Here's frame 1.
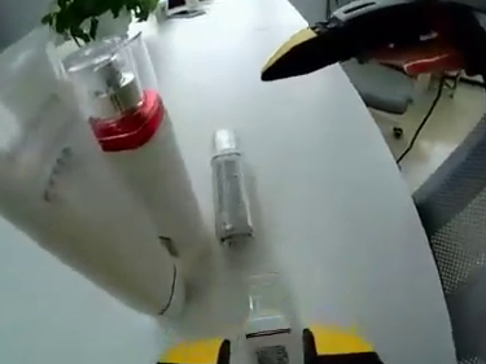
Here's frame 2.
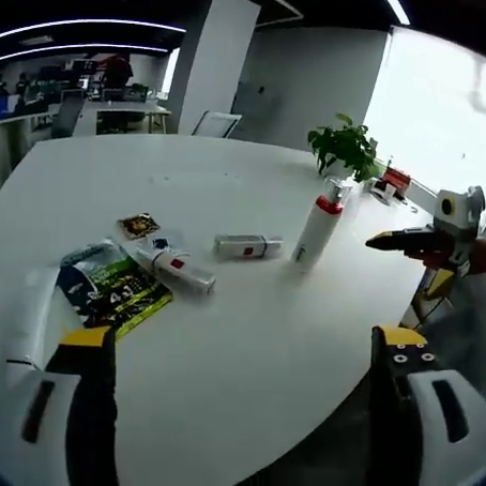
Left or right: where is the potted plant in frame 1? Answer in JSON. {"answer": "left"}
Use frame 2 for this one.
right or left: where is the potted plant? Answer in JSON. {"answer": "right"}
